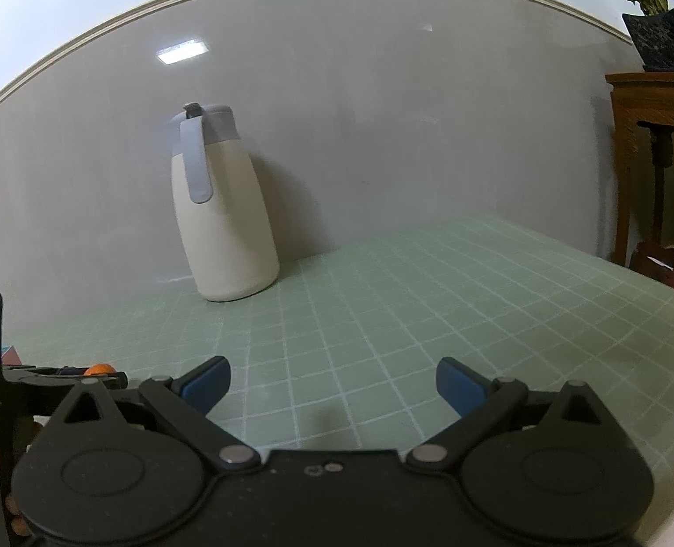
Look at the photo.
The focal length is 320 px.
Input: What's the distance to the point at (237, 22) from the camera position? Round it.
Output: About 41 cm
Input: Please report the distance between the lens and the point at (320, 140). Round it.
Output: About 50 cm
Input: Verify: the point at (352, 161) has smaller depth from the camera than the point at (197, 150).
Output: No
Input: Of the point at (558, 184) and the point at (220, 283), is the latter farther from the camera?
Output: No
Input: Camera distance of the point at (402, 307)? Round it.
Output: About 32 cm
